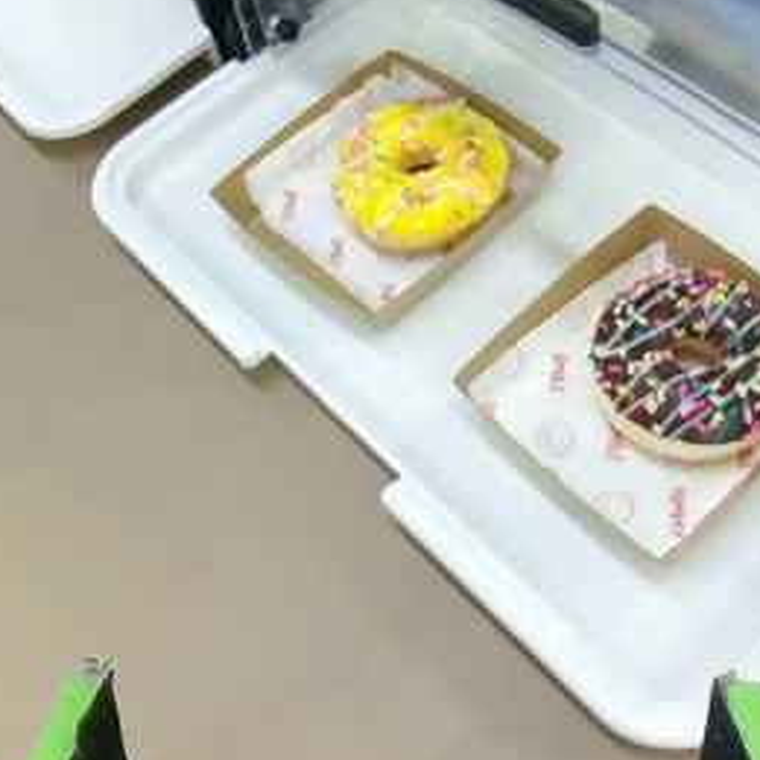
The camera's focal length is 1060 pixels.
Looking at the image, the yellow donut @ 422,176 is positioned relative to the sprinkled donut @ 694,361 in this vertical direction: up.
Going from the sprinkled donut @ 694,361 to the white paper liner @ 539,396 in camera left/right, up/down and forward/back terms: 64mm left, 16mm down and 42mm forward.
If the robot picked up the sprinkled donut @ 694,361, it would carry it to the yellow donut @ 422,176 by moving it to the left in the frame.
